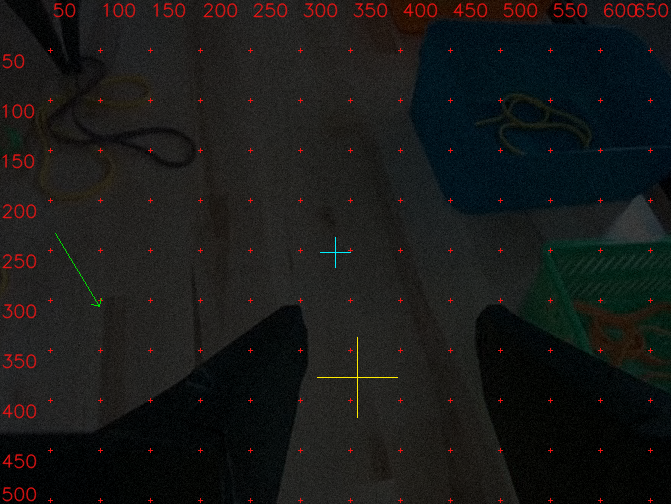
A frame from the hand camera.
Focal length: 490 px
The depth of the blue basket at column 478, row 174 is 0.298 m.
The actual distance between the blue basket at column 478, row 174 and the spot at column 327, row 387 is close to 0.154 m.
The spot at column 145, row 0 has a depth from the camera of 0.392 m.
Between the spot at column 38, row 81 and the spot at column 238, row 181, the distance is 0.151 m.
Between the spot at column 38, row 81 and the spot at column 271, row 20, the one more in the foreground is the spot at column 38, row 81.
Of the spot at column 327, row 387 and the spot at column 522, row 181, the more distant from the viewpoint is the spot at column 522, row 181.
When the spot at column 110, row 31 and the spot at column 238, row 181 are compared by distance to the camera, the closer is the spot at column 238, row 181.
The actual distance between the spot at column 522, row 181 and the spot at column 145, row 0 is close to 0.321 m.
